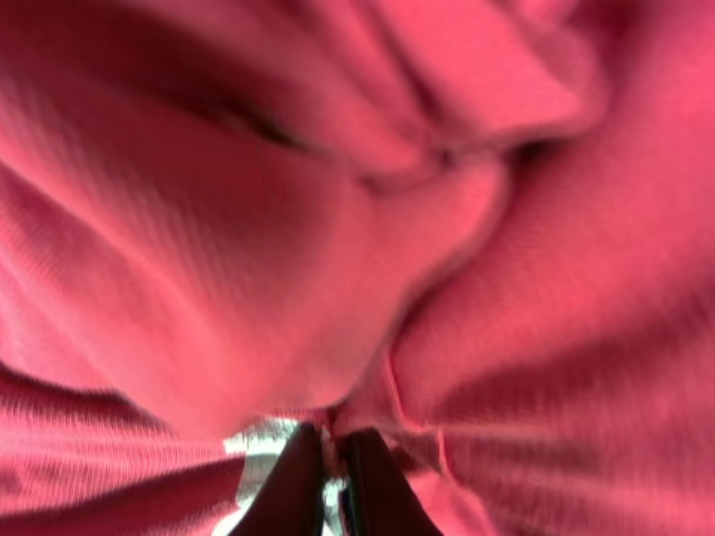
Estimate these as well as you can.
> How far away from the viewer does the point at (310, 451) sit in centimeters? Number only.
7.7
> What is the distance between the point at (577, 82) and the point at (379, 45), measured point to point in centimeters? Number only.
4.1
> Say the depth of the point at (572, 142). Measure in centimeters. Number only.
10.5
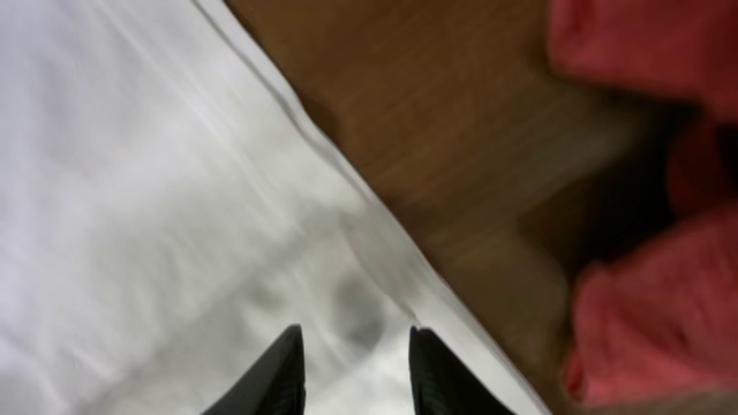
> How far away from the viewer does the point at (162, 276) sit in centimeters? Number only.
13.8
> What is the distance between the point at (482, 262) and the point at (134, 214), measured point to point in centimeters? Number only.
12.6
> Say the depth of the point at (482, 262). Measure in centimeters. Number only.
12.7
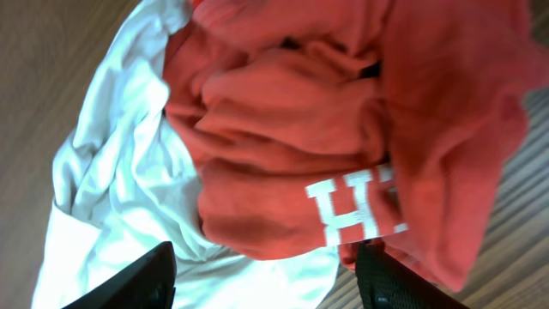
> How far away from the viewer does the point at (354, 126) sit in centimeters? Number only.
16.4
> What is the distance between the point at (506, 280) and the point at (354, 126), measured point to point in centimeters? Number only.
18.3
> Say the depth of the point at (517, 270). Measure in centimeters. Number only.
21.2
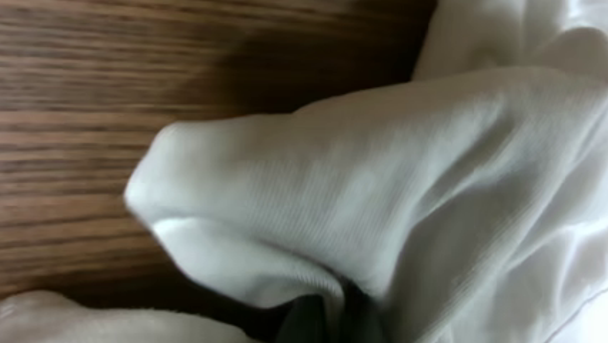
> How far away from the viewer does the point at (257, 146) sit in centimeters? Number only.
7.6
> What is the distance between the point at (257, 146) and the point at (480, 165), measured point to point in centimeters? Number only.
4.2
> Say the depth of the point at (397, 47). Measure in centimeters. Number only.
9.0
